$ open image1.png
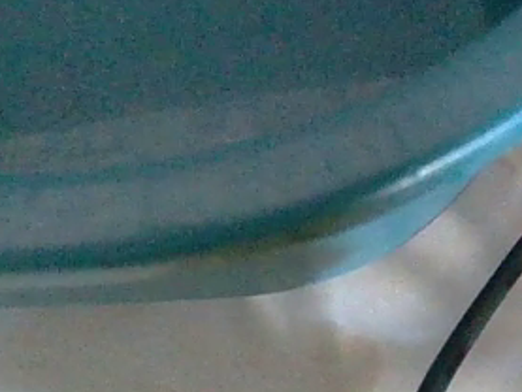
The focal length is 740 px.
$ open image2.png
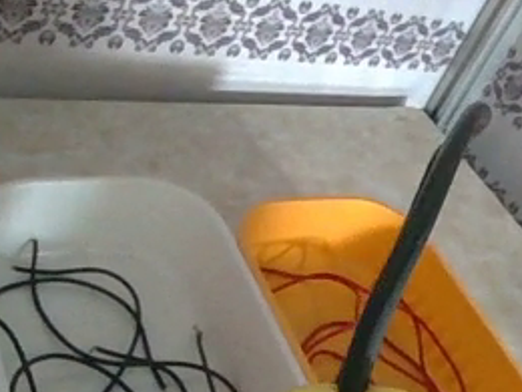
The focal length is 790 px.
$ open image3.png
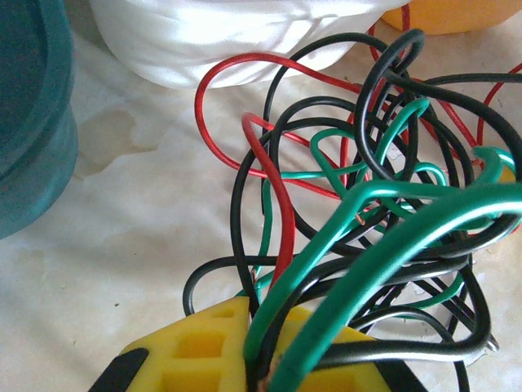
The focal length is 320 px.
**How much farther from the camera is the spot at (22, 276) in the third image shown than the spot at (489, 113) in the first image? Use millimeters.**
74 mm

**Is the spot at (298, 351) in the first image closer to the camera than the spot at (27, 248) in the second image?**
yes

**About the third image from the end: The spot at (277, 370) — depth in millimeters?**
103 mm

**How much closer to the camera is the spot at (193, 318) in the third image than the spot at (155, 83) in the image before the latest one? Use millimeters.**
667 mm

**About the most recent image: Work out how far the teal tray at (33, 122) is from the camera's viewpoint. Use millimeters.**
77 mm

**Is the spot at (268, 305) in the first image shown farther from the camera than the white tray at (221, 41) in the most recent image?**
no

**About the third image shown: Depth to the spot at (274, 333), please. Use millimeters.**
62 mm

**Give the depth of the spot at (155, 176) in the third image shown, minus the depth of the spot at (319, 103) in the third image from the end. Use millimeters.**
35 mm

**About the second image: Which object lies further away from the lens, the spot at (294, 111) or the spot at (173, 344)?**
the spot at (294, 111)

